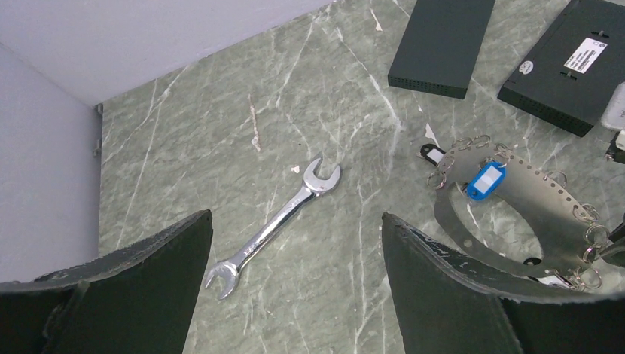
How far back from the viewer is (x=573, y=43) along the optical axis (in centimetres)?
37.7

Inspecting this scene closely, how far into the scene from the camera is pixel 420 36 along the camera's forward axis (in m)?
0.437

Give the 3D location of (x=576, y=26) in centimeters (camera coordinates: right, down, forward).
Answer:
(31.2, -17.7, 38.4)

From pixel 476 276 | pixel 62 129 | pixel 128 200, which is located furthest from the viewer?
pixel 62 129

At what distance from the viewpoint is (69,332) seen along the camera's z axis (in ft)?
0.196

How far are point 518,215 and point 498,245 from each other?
0.040 m

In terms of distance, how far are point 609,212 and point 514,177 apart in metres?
0.092

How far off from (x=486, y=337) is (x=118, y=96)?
684 mm

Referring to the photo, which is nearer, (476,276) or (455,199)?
(476,276)

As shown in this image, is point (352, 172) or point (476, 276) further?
point (352, 172)

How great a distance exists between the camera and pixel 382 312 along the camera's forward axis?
350 millimetres

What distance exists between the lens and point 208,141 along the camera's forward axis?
19.62 inches

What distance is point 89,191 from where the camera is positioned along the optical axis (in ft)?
1.773

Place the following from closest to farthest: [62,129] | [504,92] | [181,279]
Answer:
[181,279] < [504,92] < [62,129]

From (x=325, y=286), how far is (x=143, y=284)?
311 millimetres

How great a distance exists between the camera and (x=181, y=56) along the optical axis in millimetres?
566

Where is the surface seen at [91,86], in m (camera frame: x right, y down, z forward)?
(-0.399, -0.163, 0.579)

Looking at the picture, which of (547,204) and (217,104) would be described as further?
(217,104)

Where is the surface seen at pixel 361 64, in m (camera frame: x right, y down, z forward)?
(0.072, -0.164, 0.475)

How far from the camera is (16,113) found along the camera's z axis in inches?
18.34

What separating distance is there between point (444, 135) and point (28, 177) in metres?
0.567

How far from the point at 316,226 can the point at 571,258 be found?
26.6 cm

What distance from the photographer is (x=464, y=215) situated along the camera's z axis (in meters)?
0.364
